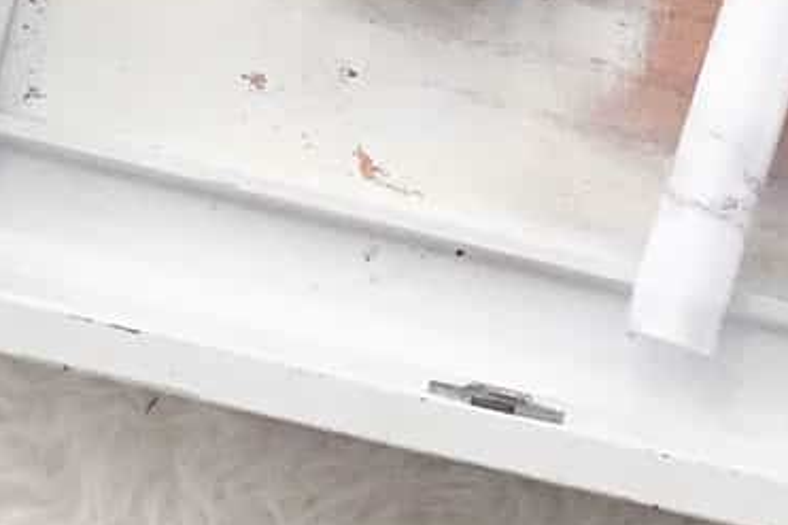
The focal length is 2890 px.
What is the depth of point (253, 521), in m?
1.262
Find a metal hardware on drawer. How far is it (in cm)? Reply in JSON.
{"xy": [498, 398], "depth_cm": 113.2}
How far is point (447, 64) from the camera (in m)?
1.169
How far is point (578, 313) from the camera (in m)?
1.156
